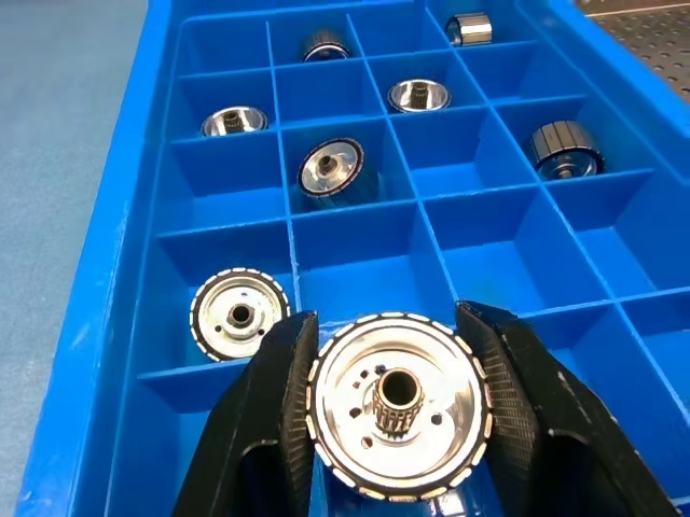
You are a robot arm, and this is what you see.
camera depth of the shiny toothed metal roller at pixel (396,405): 85 mm
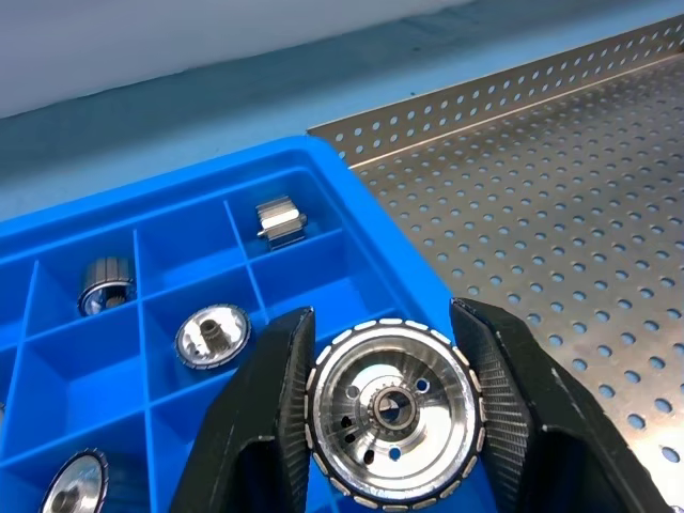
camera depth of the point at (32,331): 198 mm
